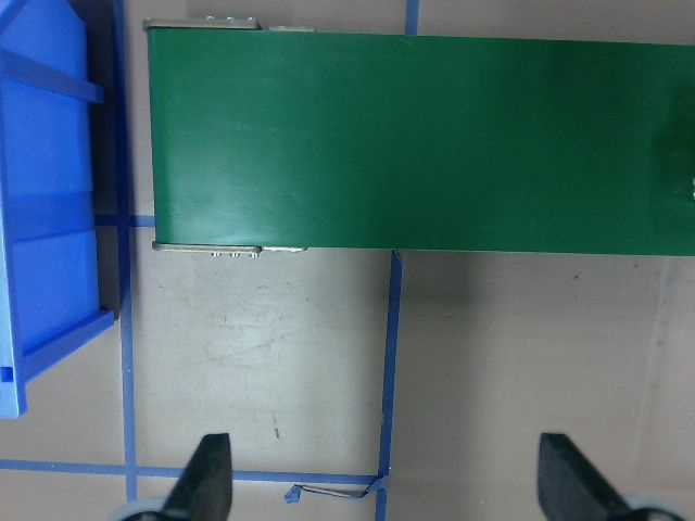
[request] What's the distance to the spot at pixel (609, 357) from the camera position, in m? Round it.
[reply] Approximately 0.46 metres.
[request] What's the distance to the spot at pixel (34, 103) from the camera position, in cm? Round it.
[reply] Approximately 34 centimetres.
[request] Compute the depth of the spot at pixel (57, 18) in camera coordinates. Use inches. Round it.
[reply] Approximately 14 inches.
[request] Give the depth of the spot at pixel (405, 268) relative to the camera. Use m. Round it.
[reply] Approximately 0.45 metres.
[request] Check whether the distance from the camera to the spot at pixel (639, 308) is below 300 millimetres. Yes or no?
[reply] No.
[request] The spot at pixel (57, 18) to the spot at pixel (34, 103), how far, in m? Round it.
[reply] Approximately 0.07 metres.
